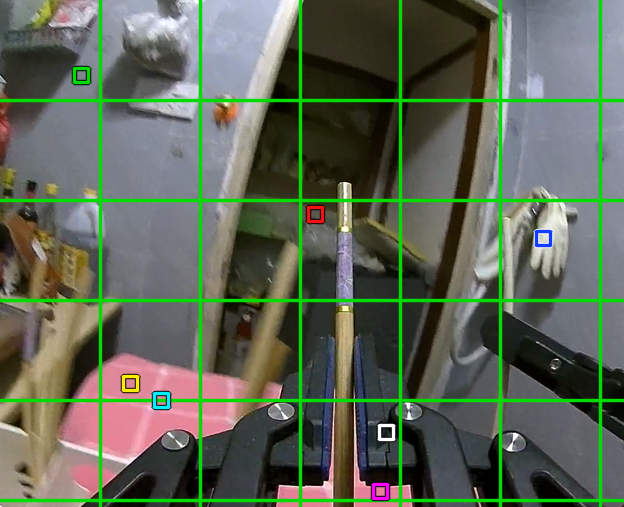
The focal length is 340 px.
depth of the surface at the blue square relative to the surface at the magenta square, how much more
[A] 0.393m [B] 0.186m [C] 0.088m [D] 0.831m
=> A
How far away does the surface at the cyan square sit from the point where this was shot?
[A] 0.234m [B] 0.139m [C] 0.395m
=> C
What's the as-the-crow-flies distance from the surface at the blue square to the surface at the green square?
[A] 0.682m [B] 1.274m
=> B
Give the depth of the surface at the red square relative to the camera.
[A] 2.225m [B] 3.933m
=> A
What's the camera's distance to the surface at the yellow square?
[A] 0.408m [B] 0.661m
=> A
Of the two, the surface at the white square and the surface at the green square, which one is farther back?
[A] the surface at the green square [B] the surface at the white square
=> A
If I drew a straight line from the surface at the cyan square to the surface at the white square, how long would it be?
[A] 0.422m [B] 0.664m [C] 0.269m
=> A
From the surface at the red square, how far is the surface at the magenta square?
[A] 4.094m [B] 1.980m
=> B
